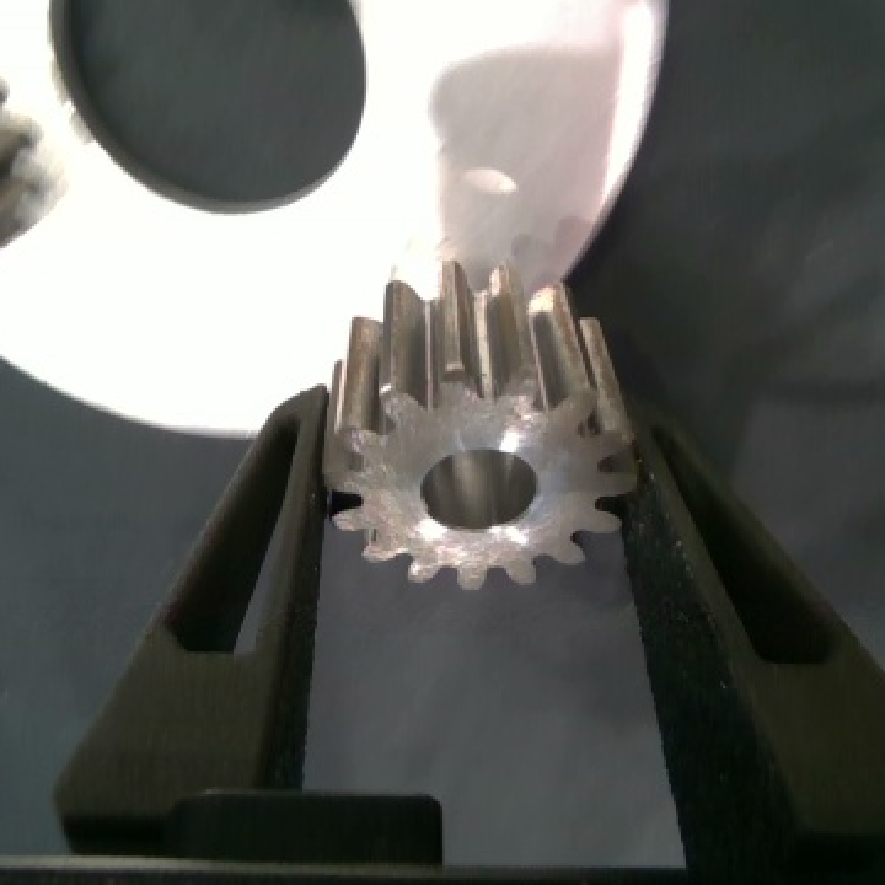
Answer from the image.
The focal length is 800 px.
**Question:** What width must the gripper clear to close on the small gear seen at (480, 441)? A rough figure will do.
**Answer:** Approximately 4 centimetres

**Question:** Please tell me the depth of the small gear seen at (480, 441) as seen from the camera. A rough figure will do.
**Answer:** Approximately 10 centimetres

